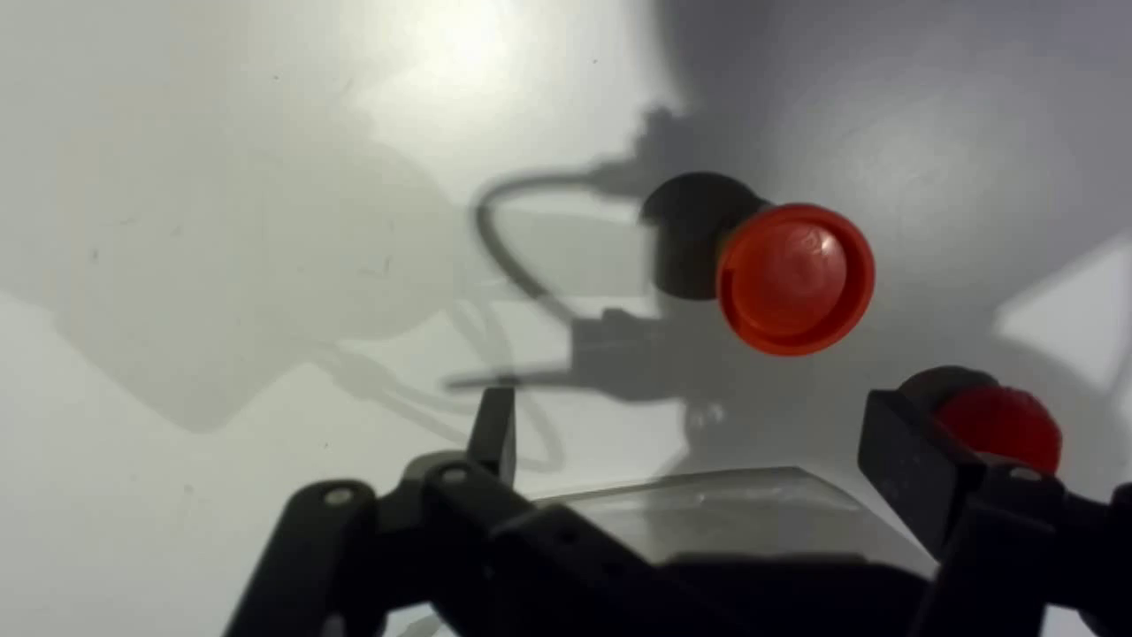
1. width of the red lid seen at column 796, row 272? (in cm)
5.0
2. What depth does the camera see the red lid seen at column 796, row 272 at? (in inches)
8.5
